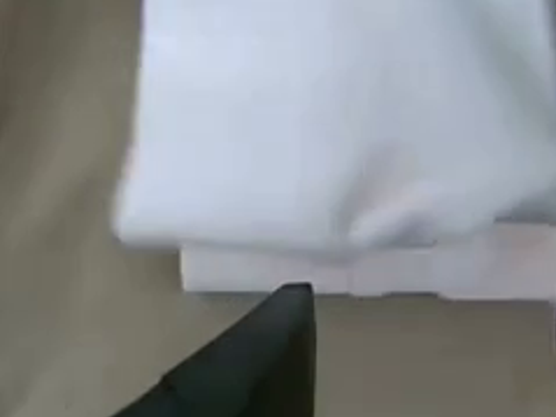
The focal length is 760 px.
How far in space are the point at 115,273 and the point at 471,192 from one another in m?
0.100

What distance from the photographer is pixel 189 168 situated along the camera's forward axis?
146 mm

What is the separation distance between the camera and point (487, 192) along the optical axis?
0.430 feet

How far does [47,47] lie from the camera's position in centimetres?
20.5

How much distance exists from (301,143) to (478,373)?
0.276 feet

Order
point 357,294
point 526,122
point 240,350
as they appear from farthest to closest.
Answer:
point 357,294
point 526,122
point 240,350

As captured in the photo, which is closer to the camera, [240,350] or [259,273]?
[240,350]

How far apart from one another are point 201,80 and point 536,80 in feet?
0.213

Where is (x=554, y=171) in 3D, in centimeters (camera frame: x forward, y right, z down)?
(13.1, 5.0, -0.7)

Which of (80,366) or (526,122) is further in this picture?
(80,366)

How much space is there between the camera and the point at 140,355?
19.2 centimetres

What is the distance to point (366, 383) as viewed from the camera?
0.189 metres

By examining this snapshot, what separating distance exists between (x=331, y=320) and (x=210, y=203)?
0.198 ft

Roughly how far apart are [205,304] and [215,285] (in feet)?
0.044

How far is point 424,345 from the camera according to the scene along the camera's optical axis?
0.189 meters

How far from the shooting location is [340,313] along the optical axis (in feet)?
0.626

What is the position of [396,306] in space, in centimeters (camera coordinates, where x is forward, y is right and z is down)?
(19.0, 3.1, 2.5)

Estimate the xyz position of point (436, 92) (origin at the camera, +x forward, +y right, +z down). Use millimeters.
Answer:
(137, 30, -22)

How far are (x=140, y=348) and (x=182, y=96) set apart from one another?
0.072 meters

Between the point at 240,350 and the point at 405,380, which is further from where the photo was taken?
the point at 405,380

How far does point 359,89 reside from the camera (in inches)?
5.50

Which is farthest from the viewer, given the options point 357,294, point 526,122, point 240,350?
point 357,294

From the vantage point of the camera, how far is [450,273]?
0.571 ft
